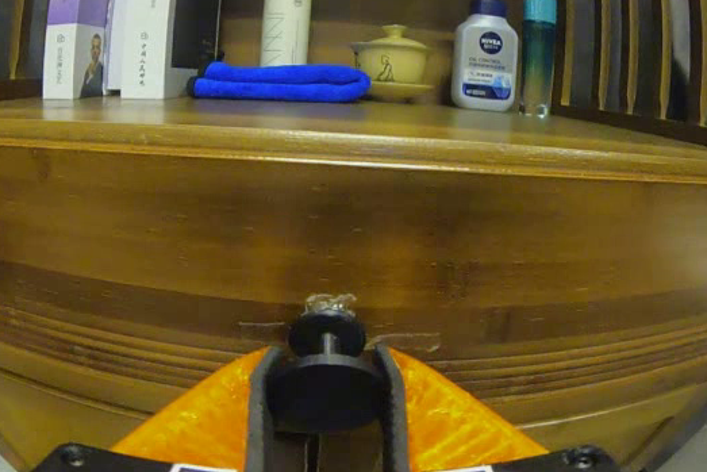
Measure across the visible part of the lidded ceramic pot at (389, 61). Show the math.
Physical size ≈ 6.7 cm
Edge pixels: (356, 64), (427, 61)
Size in pixels = √((427 − 356)² + (64 − 61)²) = 71 px
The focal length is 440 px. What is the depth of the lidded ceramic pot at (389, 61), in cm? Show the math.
Distance = focal length × physical size / size in pixels = 440 × 6.7 / 71 = 41.5 cm
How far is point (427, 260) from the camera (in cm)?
14.8
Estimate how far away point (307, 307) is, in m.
0.150
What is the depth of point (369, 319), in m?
0.153
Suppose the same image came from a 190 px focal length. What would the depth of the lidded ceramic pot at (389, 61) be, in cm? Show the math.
Distance = focal length × physical size / size in pixels = 190 × 6.7 / 71 = 17.9 cm
